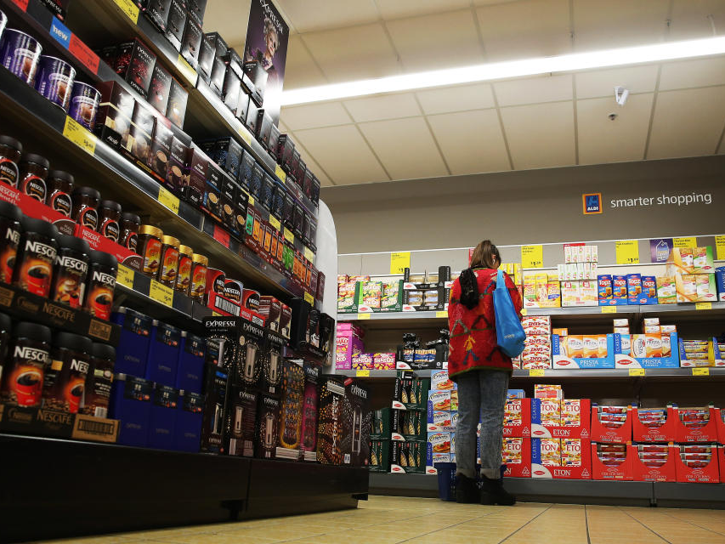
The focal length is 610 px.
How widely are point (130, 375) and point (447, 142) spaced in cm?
481

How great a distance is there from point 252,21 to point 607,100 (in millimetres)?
3035

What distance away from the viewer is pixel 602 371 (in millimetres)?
4528

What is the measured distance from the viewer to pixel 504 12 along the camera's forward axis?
417cm

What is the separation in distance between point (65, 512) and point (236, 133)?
1.80 meters

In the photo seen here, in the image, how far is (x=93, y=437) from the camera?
3.96 ft

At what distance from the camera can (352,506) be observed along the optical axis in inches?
101

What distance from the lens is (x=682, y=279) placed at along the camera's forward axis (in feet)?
15.0

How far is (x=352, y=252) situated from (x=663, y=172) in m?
3.16

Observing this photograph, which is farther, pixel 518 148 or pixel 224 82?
pixel 518 148

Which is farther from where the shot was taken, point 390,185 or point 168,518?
point 390,185

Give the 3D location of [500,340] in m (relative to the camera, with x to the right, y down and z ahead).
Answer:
(0.78, 0.39, 3.47)

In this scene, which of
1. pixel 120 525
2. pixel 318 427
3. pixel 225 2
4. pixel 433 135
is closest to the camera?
pixel 120 525

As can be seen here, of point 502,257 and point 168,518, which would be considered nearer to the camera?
point 168,518

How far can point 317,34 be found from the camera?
14.9 ft

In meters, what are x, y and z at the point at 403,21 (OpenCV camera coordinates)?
(0.29, -1.79, 4.35)

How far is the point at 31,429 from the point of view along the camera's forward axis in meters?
1.06

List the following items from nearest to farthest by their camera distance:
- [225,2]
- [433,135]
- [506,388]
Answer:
[506,388]
[225,2]
[433,135]

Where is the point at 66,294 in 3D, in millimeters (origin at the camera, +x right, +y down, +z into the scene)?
(-598, 45, 1220)

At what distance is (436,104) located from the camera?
203 inches

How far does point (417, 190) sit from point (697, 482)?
3.74 m

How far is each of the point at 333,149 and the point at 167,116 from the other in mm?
3976

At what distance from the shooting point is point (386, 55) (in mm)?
4729
